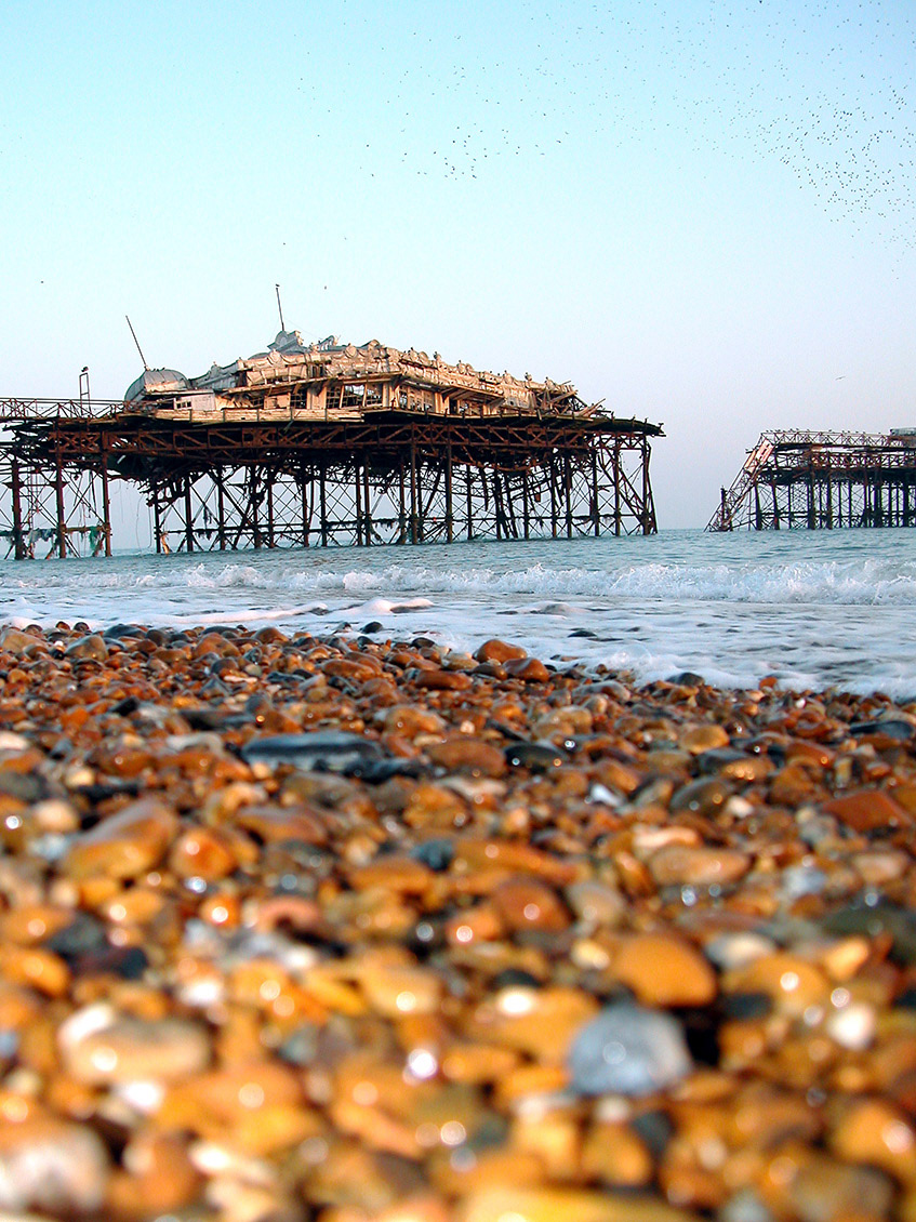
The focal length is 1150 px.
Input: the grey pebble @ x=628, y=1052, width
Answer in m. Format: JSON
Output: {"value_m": 0.033}
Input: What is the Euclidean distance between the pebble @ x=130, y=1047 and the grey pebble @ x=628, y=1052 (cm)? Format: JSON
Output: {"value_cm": 17.5}
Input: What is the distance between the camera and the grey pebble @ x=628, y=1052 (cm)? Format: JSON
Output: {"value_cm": 40.4}
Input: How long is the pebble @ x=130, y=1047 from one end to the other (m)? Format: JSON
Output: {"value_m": 0.053}
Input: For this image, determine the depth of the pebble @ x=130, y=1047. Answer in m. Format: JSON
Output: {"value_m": 0.403}
